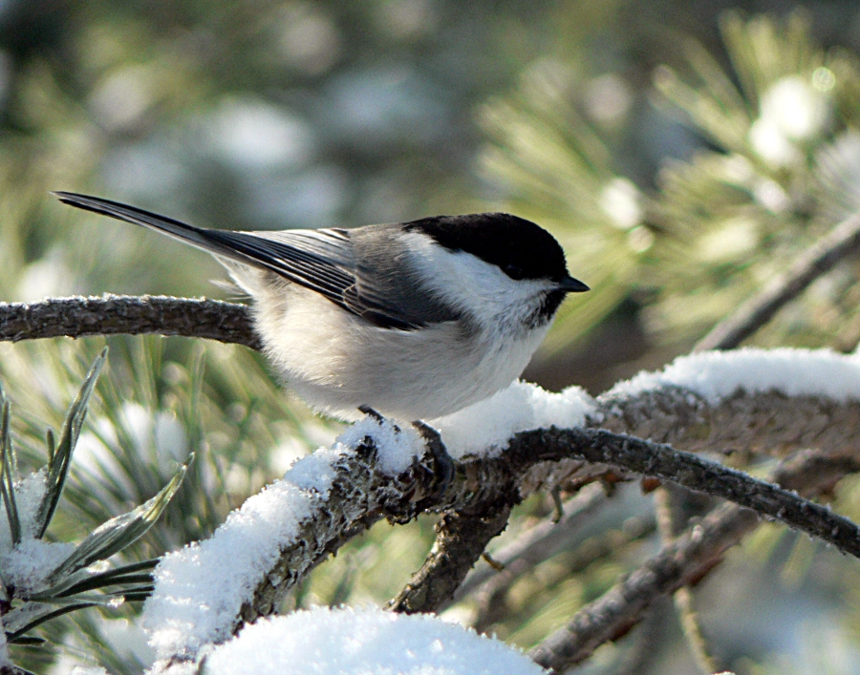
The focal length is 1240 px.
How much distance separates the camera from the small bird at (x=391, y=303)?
27.7 cm or so.
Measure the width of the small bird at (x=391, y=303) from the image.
Probably around 4.2 cm.
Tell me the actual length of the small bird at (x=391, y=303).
It's 11.2 cm long.
